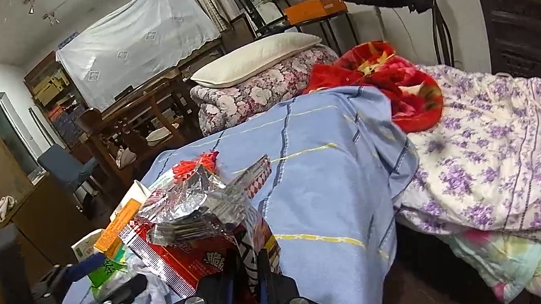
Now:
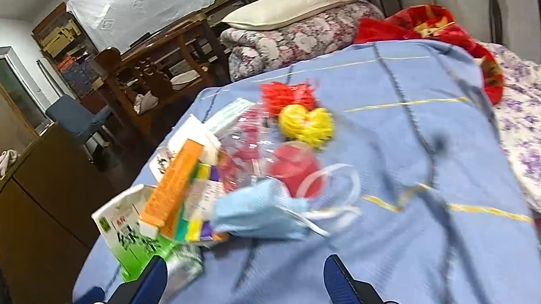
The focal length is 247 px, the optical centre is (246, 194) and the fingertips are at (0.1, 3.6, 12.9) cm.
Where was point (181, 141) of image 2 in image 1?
[127, 200]
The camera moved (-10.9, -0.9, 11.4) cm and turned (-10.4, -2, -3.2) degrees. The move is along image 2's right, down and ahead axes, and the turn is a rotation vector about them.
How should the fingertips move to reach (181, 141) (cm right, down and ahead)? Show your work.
Match in image 1: (127, 200)
Lens distortion: too large to triangulate
Depth by eye ≈ 28.2 cm
Right of the camera ≈ -7.7 cm
Down from the camera ≈ -6.3 cm
From the fingertips = (right, down, depth) - fingertips = (-7.7, -6.3, 28.2) - (0.1, 3.6, 12.9) = (-7.8, -9.9, 15.3) cm
Between the fingers? no
